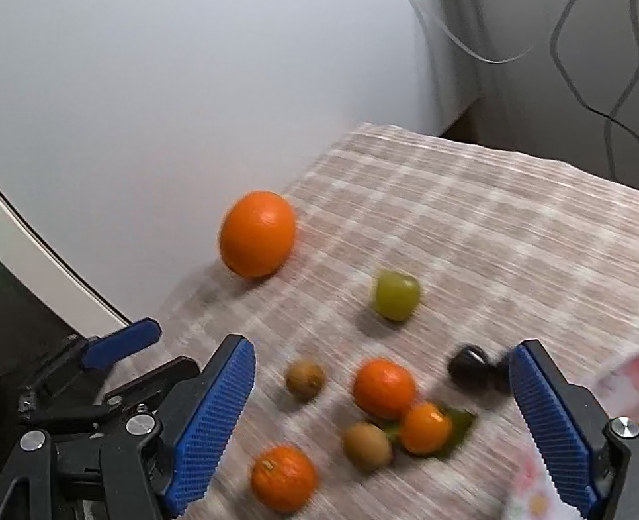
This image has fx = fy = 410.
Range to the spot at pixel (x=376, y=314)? 27.7 cm
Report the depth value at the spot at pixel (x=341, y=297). 29.9 cm
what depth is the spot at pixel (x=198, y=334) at 34.1 cm
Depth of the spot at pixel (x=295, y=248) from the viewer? 35.9 cm
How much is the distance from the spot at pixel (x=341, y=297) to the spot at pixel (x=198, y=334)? 13.5 cm
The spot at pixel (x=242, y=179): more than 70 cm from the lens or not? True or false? false
